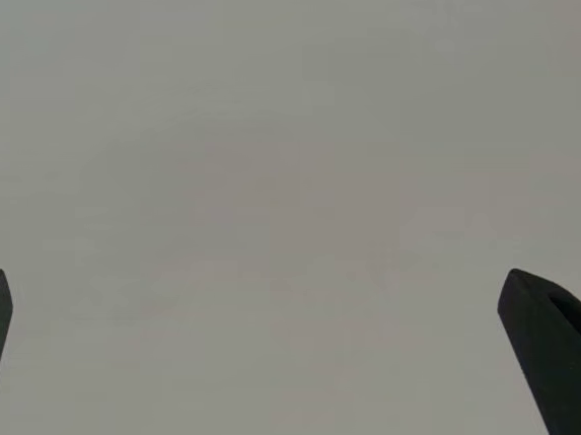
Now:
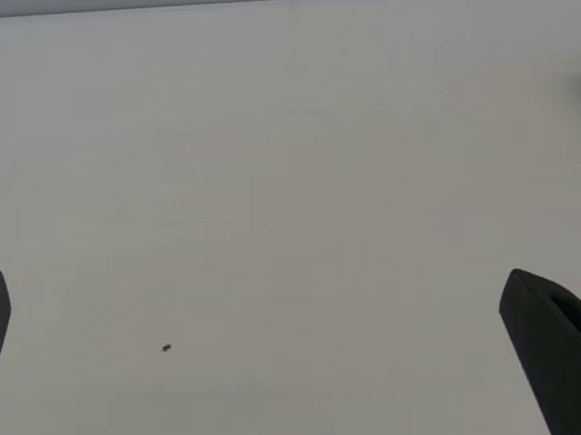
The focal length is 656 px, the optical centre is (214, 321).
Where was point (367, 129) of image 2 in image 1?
[452, 93]
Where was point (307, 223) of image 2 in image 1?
[390, 307]
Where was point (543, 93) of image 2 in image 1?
out of view
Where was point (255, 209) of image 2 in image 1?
[319, 282]
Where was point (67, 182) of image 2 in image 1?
[75, 244]
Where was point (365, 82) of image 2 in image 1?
out of view
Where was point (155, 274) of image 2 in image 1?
[213, 420]
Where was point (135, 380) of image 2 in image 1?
out of view
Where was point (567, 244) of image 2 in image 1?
out of view
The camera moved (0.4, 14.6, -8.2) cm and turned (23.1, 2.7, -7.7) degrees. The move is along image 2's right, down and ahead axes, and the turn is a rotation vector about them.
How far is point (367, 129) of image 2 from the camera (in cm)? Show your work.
Same point in image 1: (452, 93)
Lens distortion: small
With the camera's turn undone = (452, 93) rotated by (-23.1, -2.7, 7.7) degrees = (417, 396)
Parallax in y = 396 - 129 = 267 px
Pixels from centre = 396 - 321 = 75 px
Depth = (focal length * move down - pixels from centre * move ahead) / parallax = (656 * 14.6 - 75 * (-8.2)) / 267 = (9577.6 - (-615)) / 267 = 10192.6 / 267 = 38.2 cm
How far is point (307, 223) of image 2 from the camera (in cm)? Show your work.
Same point in image 1: (390, 307)
Lens distortion: small
With the camera's turn undone = (390, 307) rotated by (-23.1, -2.7, 7.7) degrees = (352, 607)
Parallax in y = 607 - 223 = 384 px
Pixels from centre = 607 - 321 = 286 px
Depth = (focal length * move down - pixels from centre * move ahead) / parallax = (656 * 14.6 - 286 * (-8.2)) / 384 = (9577.6 - (-2345.2)) / 384 = 11922.8 / 384 = 31.0 cm
